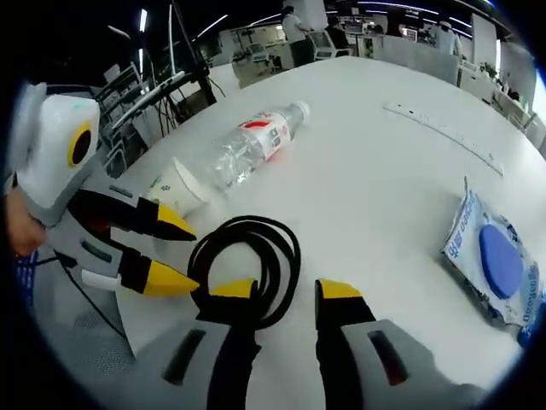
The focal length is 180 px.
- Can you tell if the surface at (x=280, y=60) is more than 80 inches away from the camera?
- yep
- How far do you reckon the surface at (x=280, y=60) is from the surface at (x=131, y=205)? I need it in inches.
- The distance from the surface at (x=280, y=60) to the surface at (x=131, y=205) is 180.6 inches.
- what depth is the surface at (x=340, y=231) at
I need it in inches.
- The image puts the surface at (x=340, y=231) at a depth of 6.2 inches.
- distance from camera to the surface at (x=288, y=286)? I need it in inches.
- The surface at (x=288, y=286) sits 5.2 inches from the camera.
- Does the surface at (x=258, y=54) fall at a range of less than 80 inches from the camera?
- nope
